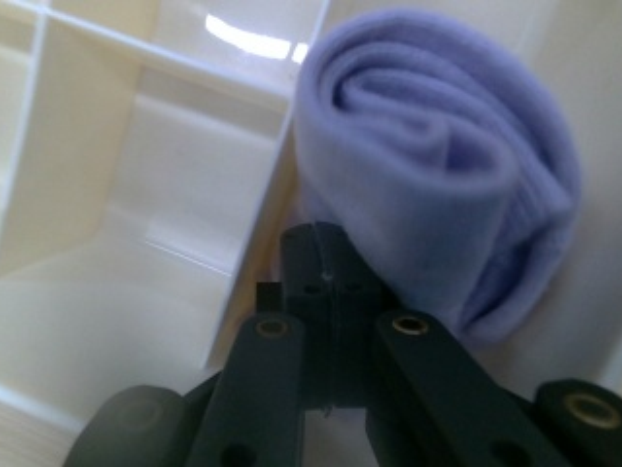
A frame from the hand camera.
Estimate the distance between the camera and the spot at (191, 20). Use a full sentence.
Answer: The range from the camera to the spot at (191, 20) is 128 mm.
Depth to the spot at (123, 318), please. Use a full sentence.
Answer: In this image, the depth of the spot at (123, 318) is roughly 104 mm.
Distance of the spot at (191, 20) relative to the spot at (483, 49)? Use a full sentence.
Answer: The vector from the spot at (483, 49) to the spot at (191, 20) has a length of 86 mm.
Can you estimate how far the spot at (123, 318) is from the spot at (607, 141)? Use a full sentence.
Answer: Between the spot at (607, 141) and the spot at (123, 318), the distance is 145 mm.
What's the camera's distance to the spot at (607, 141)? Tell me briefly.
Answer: The depth at the spot at (607, 141) is 131 mm.
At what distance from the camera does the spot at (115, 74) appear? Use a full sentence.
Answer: As far as I can tell, the spot at (115, 74) is 119 mm from the camera.
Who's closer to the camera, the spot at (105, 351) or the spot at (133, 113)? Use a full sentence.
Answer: The nearer to the camera, of the spot at (105, 351) and the spot at (133, 113), is the spot at (105, 351).
